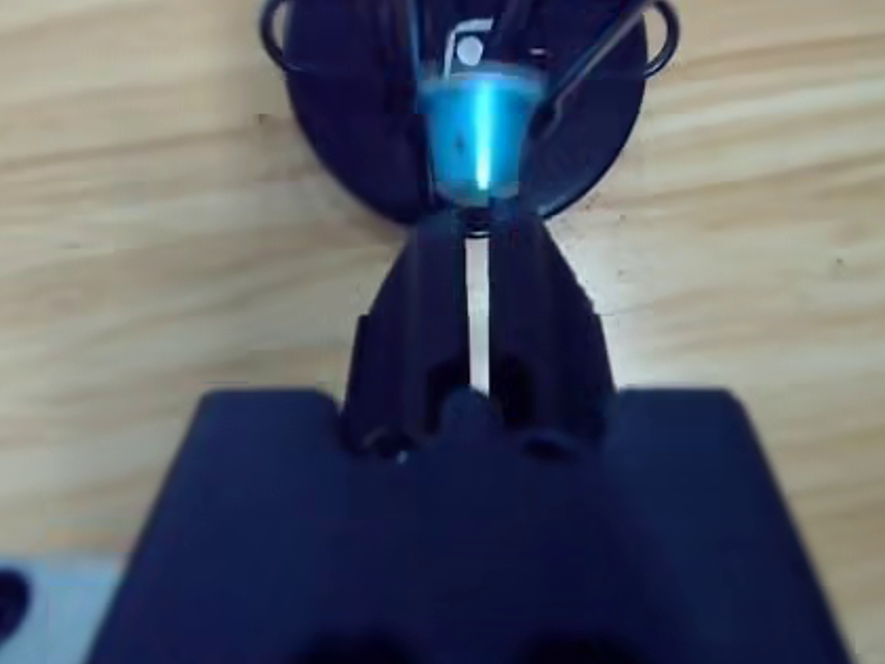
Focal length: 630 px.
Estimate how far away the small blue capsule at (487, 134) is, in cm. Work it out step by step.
Actual span ≈ 2.6 cm
Edge pixels: (428, 143), (527, 129)
Apparent span = √((527 − 428)² + (143 − 129)²) = 100 px
Distance from the camera = focal length × actual span / apparent span = 630 × 2.6 / 100 = 16.4 cm
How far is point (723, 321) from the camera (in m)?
0.20
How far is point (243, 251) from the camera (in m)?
0.19
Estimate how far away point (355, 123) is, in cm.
18.8
